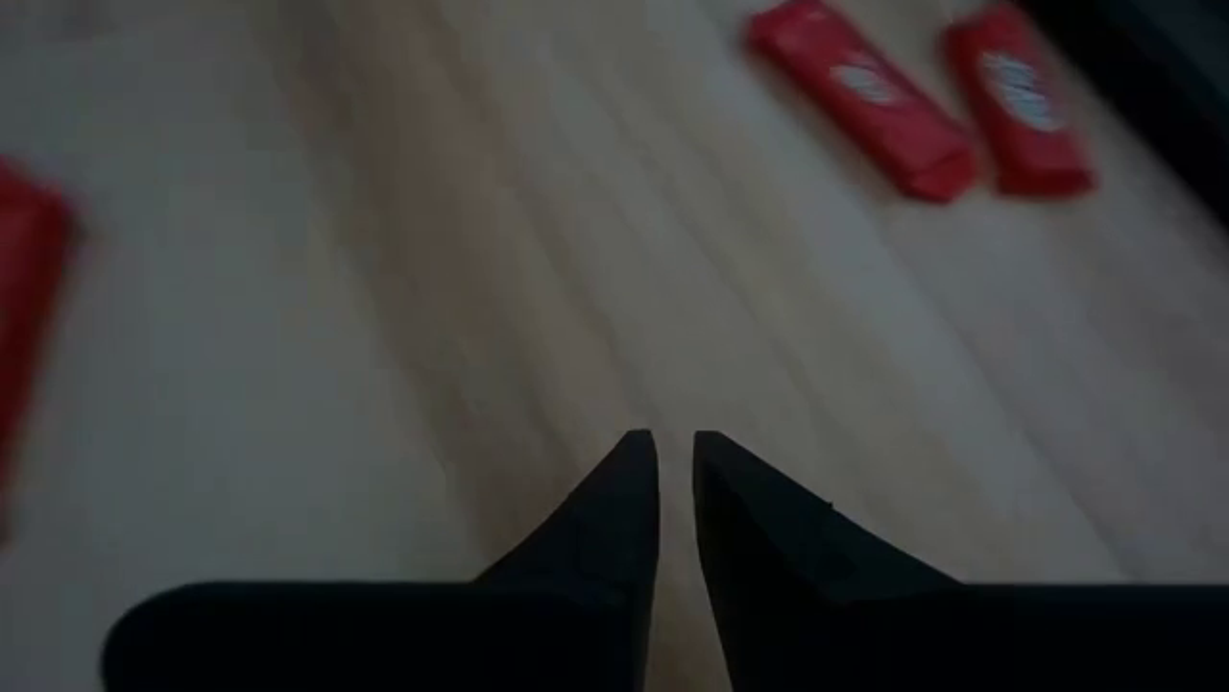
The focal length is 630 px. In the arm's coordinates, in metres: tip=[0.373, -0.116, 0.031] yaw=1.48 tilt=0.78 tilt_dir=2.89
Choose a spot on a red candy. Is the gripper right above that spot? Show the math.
Red candy: pixel (31, 208)
Where the gripper would land: (638, 500)
Gap right in the image ≈ -0.141 m
Gap up in the image ≈ 0.058 m
Image right, in the arm's axes = (cos(yaw), sin(yaw)) = (cos(1.48), sin(1.48)) = (0.091, 0.996)
Image up, in the arm's axes = (-sin(yaw), cos(yaw)) = (-0.996, 0.091)
Move = gap right × image right + gap up × image up = -0.141 × (0.091, 0.996) + 0.058 × (-0.996, 0.091) = (-0.071, -0.135) m
Goal = tip + move = (0.373, -0.116) + (-0.071, -0.135) = (0.302, -0.251) m
Distance to move = √((-0.071)² + (-0.135)²) = 0.153 m
Lined up (within 0.02 m)? 0.153 ≥ 0.02, so no
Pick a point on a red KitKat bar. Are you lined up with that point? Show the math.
Red KitKat bar: pixel (915, 143)
Where the gripper would land: (638, 500)
Gap right in the image ≈ 0.089 m
Gap up in the image ≈ 0.113 m
Image right, in the arm's axes = (cos(yaw), sin(yaw)) = (cos(1.48), sin(1.48)) = (0.091, 0.996)
Image up, in the arm's axes = (-sin(yaw), cos(yaw)) = (-0.996, 0.091)
Move = gap right × image right + gap up × image up = 0.089 × (0.091, 0.996) + 0.113 × (-0.996, 0.091) = (-0.104, 0.099) m
Goal = tip + move = (0.373, -0.116) + (-0.104, 0.099) = (0.269, -0.017) m
Distance to move = √((-0.104)² + 0.099²) = 0.144 m
Lined up (within 0.02 m)? 0.144 ≥ 0.02, so no
